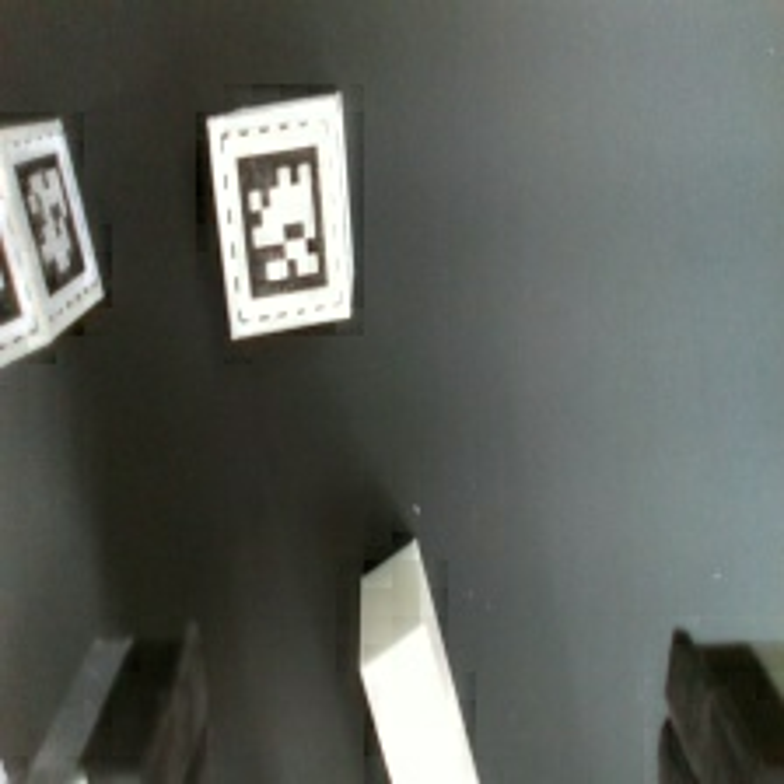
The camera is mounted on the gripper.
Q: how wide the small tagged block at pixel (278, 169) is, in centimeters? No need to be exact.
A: 3 centimeters.
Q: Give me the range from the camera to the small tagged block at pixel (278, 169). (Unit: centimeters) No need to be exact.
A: 14 centimeters.
